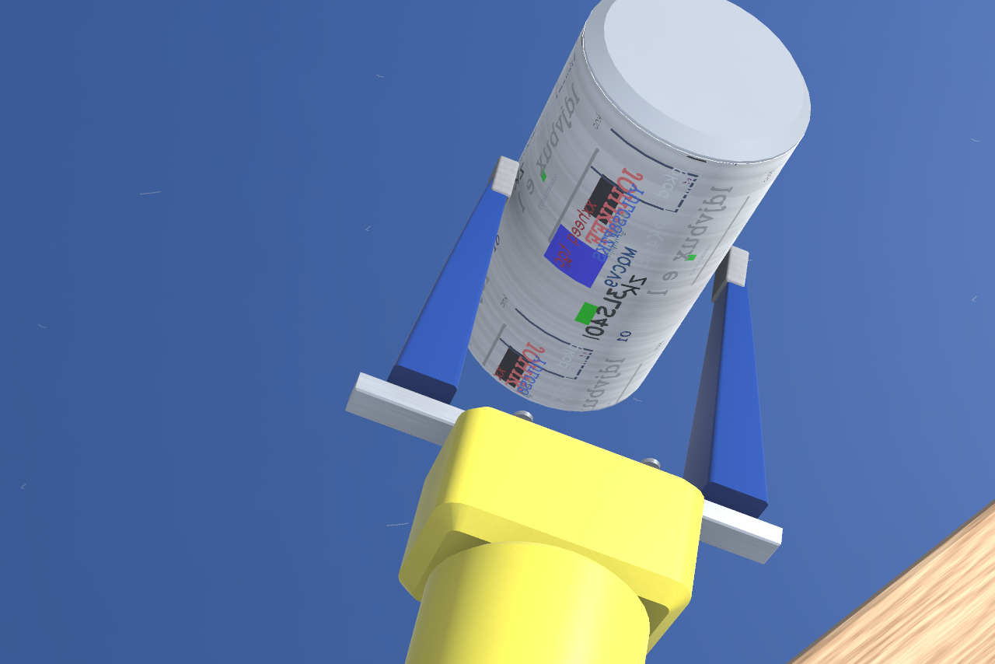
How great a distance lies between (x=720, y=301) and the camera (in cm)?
49.3

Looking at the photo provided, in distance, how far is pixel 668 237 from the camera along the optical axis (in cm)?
46.5

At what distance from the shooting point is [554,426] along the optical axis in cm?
138.4

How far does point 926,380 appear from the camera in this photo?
1372 mm

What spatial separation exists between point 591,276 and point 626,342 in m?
0.030

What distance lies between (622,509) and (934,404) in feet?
3.315

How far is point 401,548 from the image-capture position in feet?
4.500

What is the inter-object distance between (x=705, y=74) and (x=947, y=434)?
3.172 ft

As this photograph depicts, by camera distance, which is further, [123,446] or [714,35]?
[123,446]

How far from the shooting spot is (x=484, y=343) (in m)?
0.521

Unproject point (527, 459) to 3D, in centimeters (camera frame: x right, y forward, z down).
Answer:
(0.7, 40.9, 3.0)

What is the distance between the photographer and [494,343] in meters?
0.517

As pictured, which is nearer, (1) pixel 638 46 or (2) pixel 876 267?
(1) pixel 638 46

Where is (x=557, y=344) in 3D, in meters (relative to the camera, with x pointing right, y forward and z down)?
(0.018, 0.503, 0.004)

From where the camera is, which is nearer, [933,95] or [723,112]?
[723,112]

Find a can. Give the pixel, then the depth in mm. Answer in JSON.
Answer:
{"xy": [633, 194], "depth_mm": 456}

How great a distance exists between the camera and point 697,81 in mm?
453

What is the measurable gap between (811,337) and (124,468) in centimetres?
56.7
